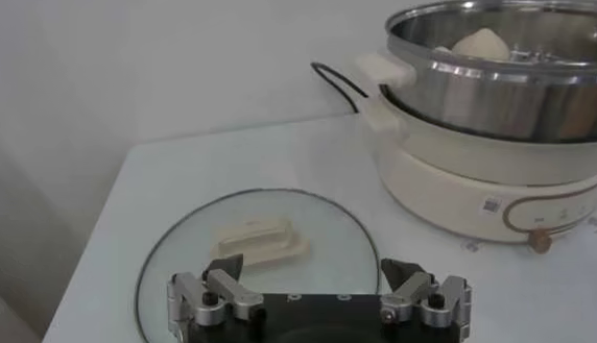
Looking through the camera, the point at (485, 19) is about 49.7 cm away.
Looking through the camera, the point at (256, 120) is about 68.8 cm away.
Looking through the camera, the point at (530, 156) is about 33.6 cm away.
